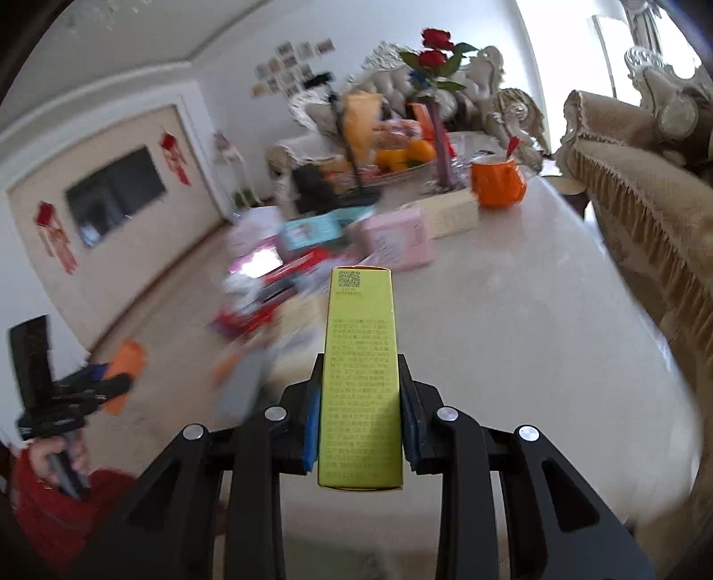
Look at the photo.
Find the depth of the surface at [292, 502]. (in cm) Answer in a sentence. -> The distance from the camera to the surface at [292, 502] is 15.4 cm.
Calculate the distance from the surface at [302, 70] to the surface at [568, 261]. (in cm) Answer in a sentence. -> The vector from the surface at [302, 70] to the surface at [568, 261] has a length of 326.5 cm.
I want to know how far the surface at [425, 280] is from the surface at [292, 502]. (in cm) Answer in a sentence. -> The surface at [292, 502] lies at a distance from the surface at [425, 280] of about 26.5 cm.
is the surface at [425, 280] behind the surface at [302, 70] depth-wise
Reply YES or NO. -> NO
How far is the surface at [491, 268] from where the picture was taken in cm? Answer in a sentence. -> The distance between the lens and the surface at [491, 268] is 29.4 cm.
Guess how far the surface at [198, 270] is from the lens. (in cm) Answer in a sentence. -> The z-distance from the camera to the surface at [198, 270] is 233.3 cm.
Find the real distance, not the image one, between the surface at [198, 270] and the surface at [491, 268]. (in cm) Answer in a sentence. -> As the crow flies, the surface at [198, 270] to the surface at [491, 268] is 268.7 cm.
